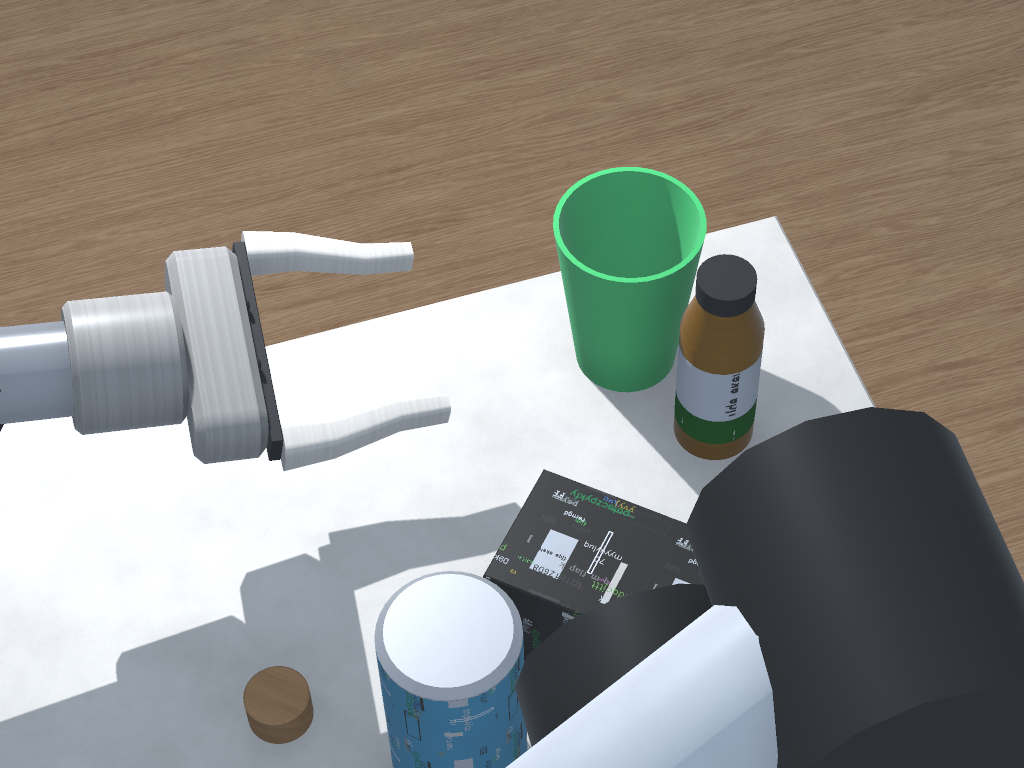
Which object lies further away from the lens, the bottle at (719, 360) or the can at (451, 673)? Tell me briefly.
=> the bottle
What distance is the cylinder at (278, 704) from the camera at? Measure in mm. Tell me briefly.
=> 1030 mm.
What's the depth to pixel (265, 339)? Measure in mm. Tell me briefly.
=> Its depth is about 2223 mm.
What's the range from the camera to pixel (963, 285)? Measure in mm. Tell me briefly.
=> I'd say 2245 mm.
In this picture, how far from the camera is pixel (857, 299)? Measure in mm. Tell me briefly.
=> I'd say 2237 mm.
For this image, is the camera closer to the cup at (628, 243) or not, when compared with pixel (339, 309)?
=> Yes.
Tell me the distance from the viewpoint to pixel (804, 746). Measure in mm. Tell me briefly.
=> It's 717 mm away.
